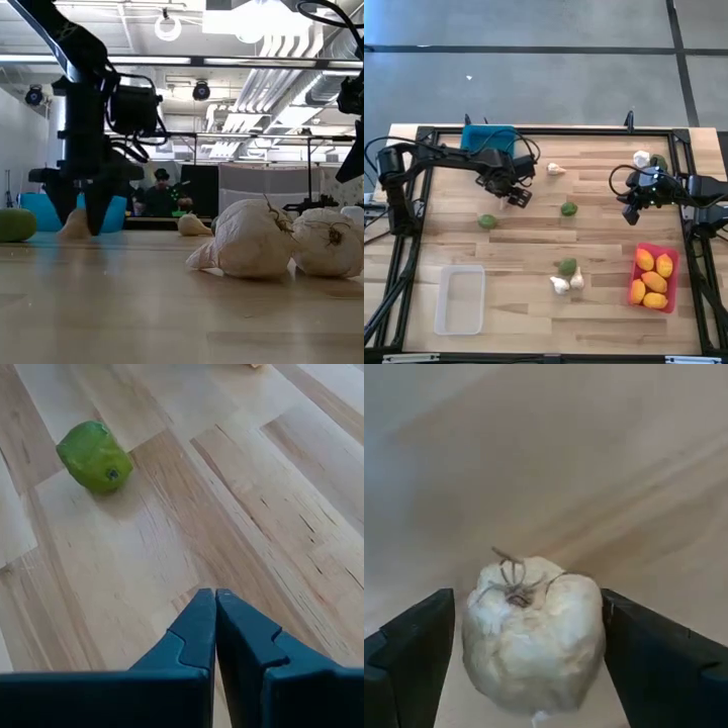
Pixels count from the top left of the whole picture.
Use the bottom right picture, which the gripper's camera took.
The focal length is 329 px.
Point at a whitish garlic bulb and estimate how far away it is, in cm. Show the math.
Position in the image: (529, 628)
Edges: (502, 707), (561, 567)
Size in the image = √((561 − 502)² + (707 − 567)²) = 152 px
Physical size ≈ 4.5 cm
Depth = focal length × physical size / size in the image = 329 × 4.5 / 152 = 9.7 cm
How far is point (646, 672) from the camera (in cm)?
7.5
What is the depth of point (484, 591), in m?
0.099
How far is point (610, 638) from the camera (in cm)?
9.2
